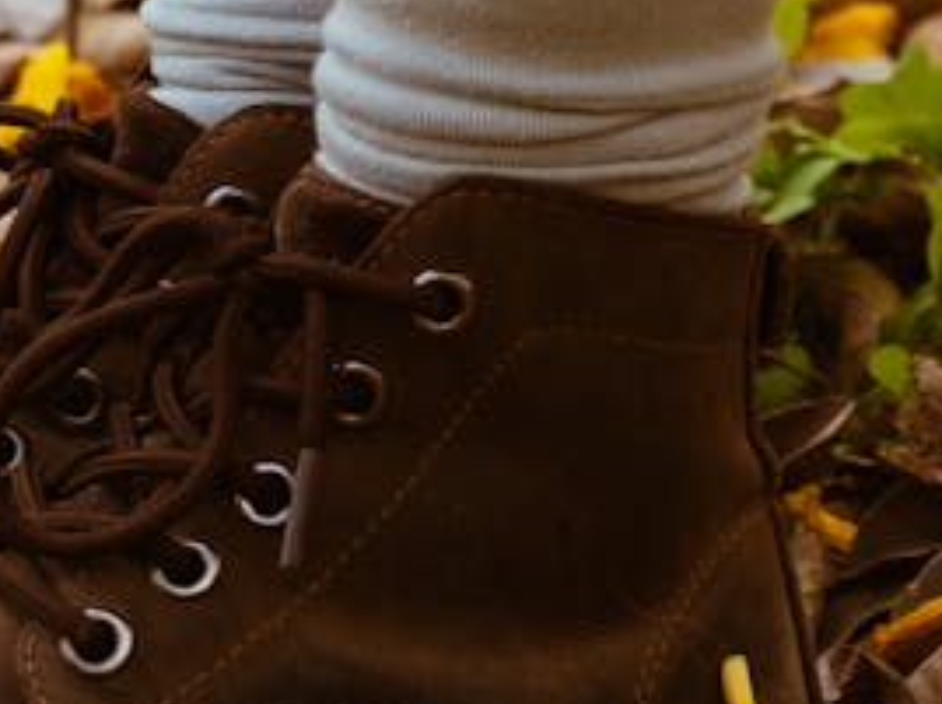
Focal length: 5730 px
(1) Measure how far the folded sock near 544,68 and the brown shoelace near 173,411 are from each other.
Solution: 9.4cm
